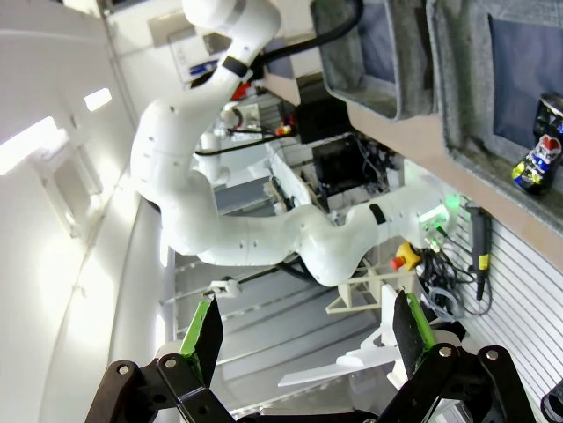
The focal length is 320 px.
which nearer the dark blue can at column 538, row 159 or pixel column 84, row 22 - the dark blue can at column 538, row 159
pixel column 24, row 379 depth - 1.15 metres
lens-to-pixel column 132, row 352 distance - 2.49 metres
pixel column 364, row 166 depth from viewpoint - 2.79 metres
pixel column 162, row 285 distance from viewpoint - 4.01 metres
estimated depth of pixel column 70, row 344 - 1.70 metres
